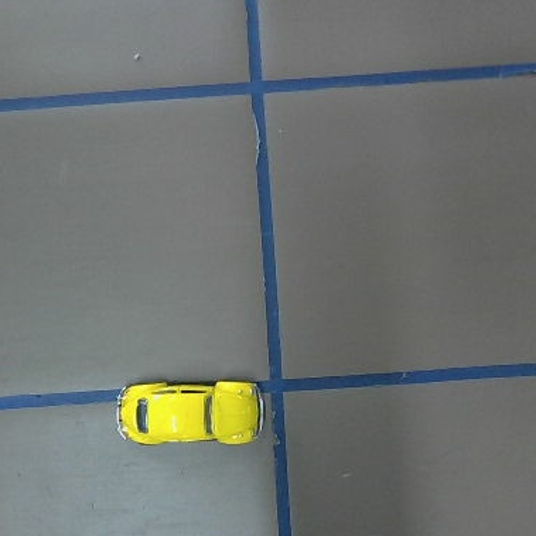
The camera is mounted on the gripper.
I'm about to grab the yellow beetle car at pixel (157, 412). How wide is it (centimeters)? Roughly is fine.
4 centimeters

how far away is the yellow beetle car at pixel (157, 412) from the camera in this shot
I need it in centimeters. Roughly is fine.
48 centimeters

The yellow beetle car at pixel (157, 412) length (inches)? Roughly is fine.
4 inches

